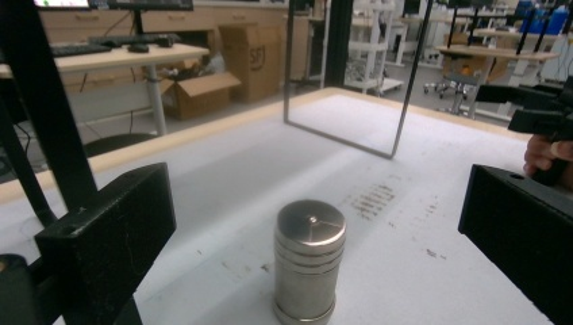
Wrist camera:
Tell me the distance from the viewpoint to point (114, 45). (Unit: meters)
approximately 1.36 m
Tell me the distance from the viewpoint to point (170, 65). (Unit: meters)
approximately 2.12 m
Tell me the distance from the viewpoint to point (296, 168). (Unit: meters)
approximately 0.38 m
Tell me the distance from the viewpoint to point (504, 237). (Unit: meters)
approximately 0.08 m
